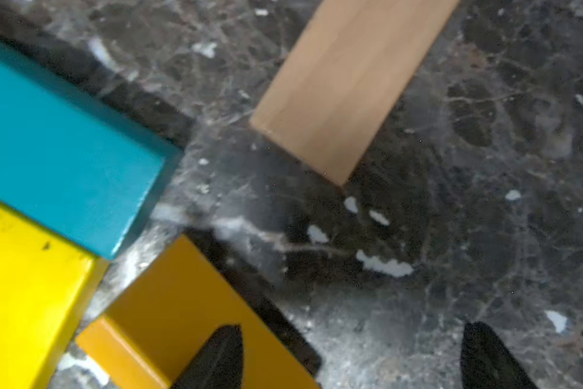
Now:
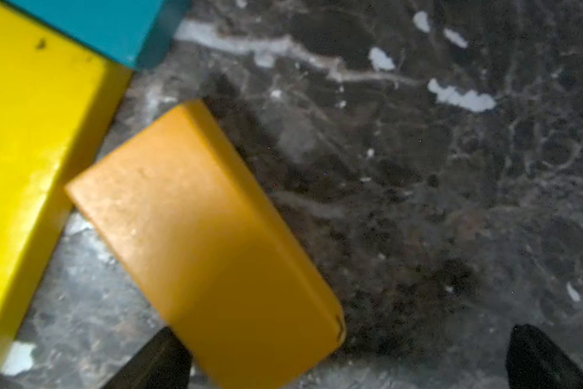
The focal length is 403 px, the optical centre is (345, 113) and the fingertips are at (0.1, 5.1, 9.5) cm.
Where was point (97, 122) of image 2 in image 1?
[83, 301]
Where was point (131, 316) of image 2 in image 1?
out of view
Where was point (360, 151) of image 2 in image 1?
[298, 307]
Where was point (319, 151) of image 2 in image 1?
[265, 307]
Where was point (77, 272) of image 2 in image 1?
out of view
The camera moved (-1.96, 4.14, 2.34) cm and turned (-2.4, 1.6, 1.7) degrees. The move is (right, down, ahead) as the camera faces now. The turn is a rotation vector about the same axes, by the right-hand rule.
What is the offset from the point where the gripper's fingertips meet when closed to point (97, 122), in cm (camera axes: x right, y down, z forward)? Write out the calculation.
Match in image 1: (83, 301)
Lens distortion: small, but non-square pixels can throw off triangulation
Depth ≈ 8.6 cm
Right of the camera = (x - centre x) * depth / focal length = (97 - 345) * 8.6 / 403 = -5.3 cm
Down from the camera = (y - centre y) * depth / focal length = (122 - 113) * 8.6 / 403 = 0.2 cm
From the fingertips = (right, down, depth) - fingertips = (-5.3, 0.2, 8.6) - (0.1, 5.1, 9.5) = (-5.4, -4.9, -0.9) cm
Between the fingers? no
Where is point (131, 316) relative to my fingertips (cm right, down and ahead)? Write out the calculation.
Match in image 1: out of view, so can't triangulate
Depth ≈ 10.0 cm
Right of the camera ≈ -5.3 cm
Down from the camera ≈ 4.7 cm
From the fingertips = (right, down, depth) - fingertips = (-5.3, 4.7, 10.0) - (0.1, 5.1, 9.5) = (-5.4, -0.4, 0.5) cm
Between the fingers? no
